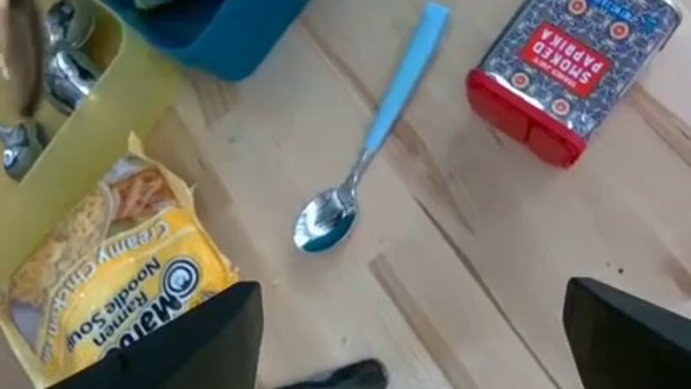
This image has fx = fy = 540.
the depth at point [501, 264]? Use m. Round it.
0.28 m or so.
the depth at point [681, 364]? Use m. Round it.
0.07 m or so.
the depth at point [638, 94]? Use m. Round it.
0.28 m or so.
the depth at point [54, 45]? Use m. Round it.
0.37 m or so.
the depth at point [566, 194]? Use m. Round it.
0.28 m or so.
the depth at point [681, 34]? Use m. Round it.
0.28 m or so.
